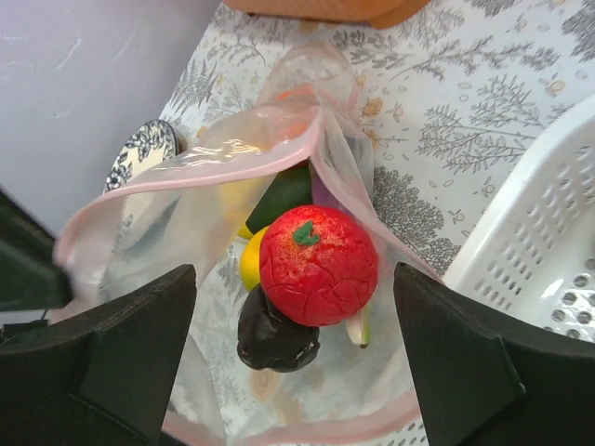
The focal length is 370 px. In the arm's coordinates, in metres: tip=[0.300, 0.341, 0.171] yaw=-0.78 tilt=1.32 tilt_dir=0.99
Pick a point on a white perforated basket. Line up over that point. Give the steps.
White perforated basket: at (525, 262)
Spot straight below the gripper: (343, 289)
Offset right in the image ≈ 0.069 m
Offset up in the image ≈ 0.021 m
Image right, in the arm's axes = (cos(yaw), sin(yaw)) = (cos(-0.78), sin(-0.78)) = (0.711, -0.703)
Image up, in the arm's axes = (-sin(yaw), cos(yaw)) = (0.703, 0.711)
Move = offset right × image right + offset up × image up = 0.069 × (0.711, -0.703) + 0.021 × (0.703, 0.711) = (0.064, -0.034) m
Goal = tip + move = (0.300, 0.341) + (0.064, -0.034) = (0.364, 0.307) m
Length of the move = √(0.064² + (-0.034)²) = 0.072 m
Lined up before the move (within 0.02 m)? 0.072 ≥ 0.02, so no
